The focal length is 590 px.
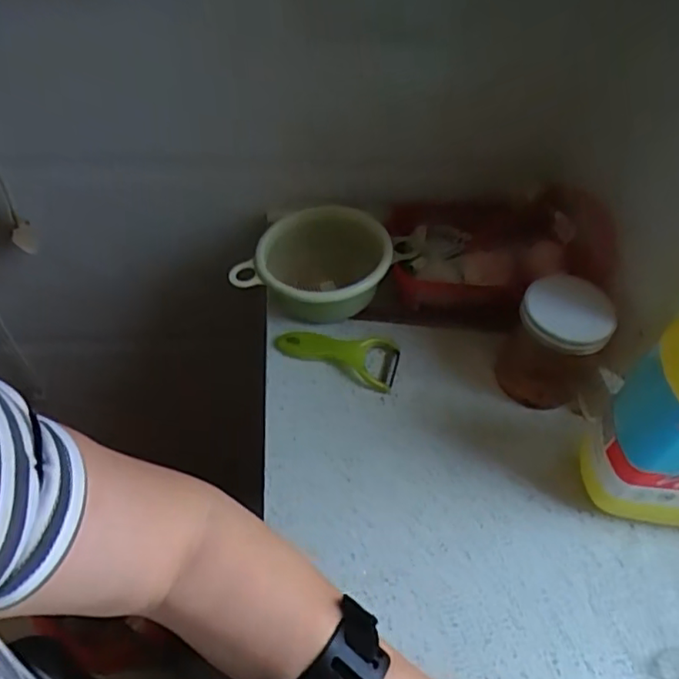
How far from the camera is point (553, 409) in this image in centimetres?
60.6

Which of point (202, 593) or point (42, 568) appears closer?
point (42, 568)

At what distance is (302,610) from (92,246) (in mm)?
592

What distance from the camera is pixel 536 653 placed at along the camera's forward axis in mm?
463

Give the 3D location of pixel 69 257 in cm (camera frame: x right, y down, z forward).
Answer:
(-35.6, -10.8, 78.3)

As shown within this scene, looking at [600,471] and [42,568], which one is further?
[600,471]

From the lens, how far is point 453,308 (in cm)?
65.3

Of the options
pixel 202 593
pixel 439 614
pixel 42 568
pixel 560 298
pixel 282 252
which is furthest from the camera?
pixel 282 252

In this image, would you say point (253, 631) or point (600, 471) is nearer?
point (253, 631)

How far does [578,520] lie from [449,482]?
11.8 cm

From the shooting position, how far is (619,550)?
20.32 inches

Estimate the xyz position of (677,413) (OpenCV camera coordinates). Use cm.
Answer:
(23.4, 5.1, 41.1)

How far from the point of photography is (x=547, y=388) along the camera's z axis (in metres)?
0.60

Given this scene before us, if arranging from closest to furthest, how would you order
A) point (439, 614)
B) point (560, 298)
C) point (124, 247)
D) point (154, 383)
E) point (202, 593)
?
point (202, 593) → point (439, 614) → point (560, 298) → point (124, 247) → point (154, 383)

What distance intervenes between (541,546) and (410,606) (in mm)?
129

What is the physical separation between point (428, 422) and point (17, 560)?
0.42 m

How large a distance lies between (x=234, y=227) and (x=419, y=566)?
43.9 cm

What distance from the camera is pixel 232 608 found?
0.32m

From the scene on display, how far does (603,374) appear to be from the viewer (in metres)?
0.58

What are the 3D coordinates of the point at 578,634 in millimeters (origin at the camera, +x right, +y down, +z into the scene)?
(191, 235, 473)

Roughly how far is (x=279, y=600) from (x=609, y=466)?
306 mm

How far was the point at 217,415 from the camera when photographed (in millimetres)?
937

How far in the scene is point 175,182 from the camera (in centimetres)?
65.4
